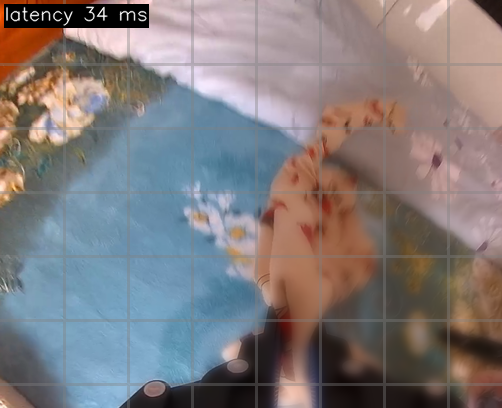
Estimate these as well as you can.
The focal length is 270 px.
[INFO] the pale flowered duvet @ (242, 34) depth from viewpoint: 57 centimeters
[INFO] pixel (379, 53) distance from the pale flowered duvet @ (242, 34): 46 centimeters
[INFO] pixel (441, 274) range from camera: 47 centimeters
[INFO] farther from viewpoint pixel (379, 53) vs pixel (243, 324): pixel (379, 53)
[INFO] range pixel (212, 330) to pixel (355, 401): 31 centimeters
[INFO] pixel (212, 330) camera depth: 33 centimeters
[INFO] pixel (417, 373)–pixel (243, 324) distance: 33 centimeters
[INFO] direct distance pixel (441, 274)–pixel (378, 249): 19 centimeters
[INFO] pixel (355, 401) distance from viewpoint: 6 centimeters
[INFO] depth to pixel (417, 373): 35 centimeters
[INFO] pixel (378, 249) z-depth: 46 centimeters
